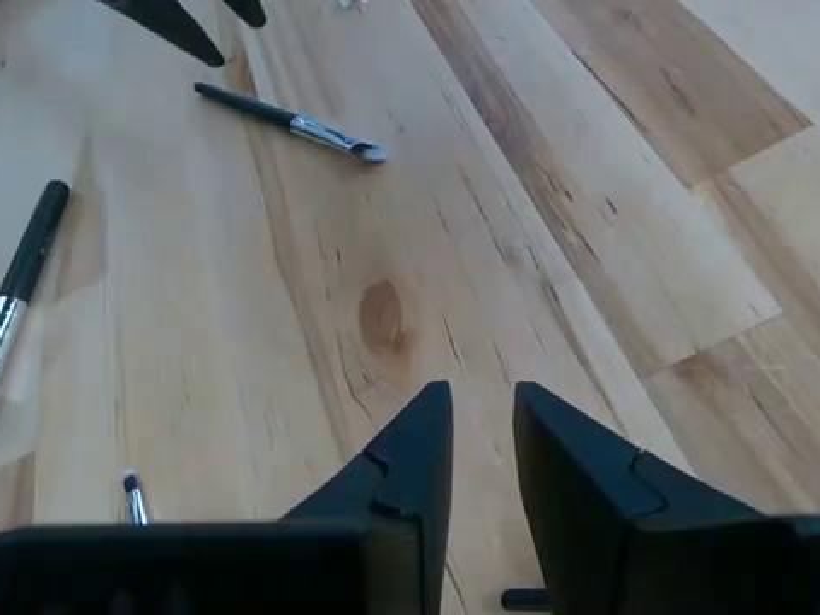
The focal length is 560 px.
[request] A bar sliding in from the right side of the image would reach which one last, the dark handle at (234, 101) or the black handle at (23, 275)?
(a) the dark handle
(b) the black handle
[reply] (b)
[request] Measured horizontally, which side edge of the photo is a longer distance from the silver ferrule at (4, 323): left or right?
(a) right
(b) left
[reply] (a)
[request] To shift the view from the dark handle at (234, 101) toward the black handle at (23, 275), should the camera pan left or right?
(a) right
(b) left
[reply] (b)
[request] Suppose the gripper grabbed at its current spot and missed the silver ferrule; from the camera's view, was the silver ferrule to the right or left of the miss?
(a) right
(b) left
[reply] (b)
